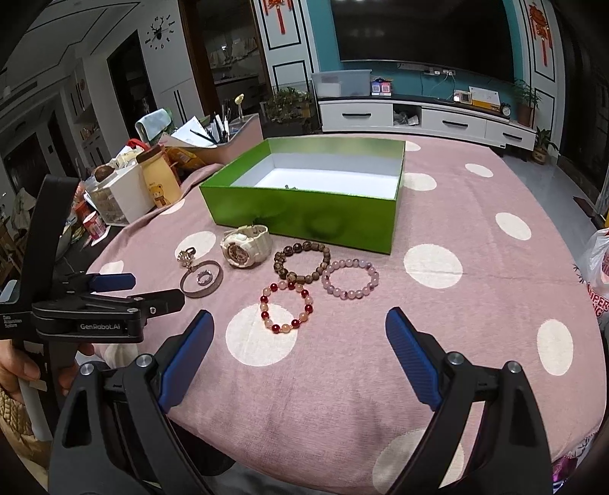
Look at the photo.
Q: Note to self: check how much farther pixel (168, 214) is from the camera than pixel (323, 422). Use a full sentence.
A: Along the optical axis, pixel (168, 214) is offset behind pixel (323, 422) by 29.3 cm.
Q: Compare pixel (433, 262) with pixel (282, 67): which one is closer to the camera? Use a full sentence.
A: Out of pixel (433, 262) and pixel (282, 67), closest to the camera is pixel (433, 262).
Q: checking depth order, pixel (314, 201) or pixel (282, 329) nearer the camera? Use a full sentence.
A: For pixel (314, 201) versus pixel (282, 329), closer to the camera is pixel (282, 329).
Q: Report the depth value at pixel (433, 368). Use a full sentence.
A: Pixel (433, 368) appears at a camera distance of 6.6 cm.
